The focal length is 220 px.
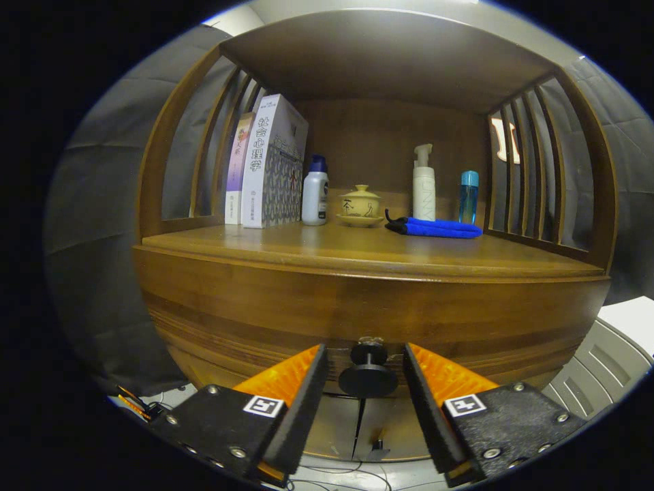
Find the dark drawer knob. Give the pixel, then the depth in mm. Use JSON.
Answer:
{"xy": [368, 375], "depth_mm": 110}

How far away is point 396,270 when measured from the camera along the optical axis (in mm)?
145

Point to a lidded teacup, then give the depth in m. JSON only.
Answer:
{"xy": [360, 204], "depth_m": 0.359}

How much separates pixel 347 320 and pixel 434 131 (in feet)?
1.657

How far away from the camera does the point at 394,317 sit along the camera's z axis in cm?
14.6

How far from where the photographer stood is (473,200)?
341 mm

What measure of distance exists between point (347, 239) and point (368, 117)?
39.9cm

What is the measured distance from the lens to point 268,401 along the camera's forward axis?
0.067 metres

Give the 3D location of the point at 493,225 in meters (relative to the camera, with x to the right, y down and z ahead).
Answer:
(0.363, -0.057, 0.392)

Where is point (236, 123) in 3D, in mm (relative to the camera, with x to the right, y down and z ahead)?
(-176, -250, 322)

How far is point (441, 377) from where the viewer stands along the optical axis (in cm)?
8.3

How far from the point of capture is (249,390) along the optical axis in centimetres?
8.1

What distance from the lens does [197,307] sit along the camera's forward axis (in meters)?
0.181

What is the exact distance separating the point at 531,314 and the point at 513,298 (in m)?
0.036

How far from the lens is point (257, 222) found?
0.310 metres

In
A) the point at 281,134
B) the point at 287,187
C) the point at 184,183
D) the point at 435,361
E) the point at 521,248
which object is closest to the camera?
the point at 435,361

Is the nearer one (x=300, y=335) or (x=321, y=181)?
(x=300, y=335)

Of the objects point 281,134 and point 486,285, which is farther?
point 281,134

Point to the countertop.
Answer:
(357, 248)

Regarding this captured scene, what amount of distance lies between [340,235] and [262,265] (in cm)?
12.5

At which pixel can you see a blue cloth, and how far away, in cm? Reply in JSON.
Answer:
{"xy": [436, 227], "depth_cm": 30.2}
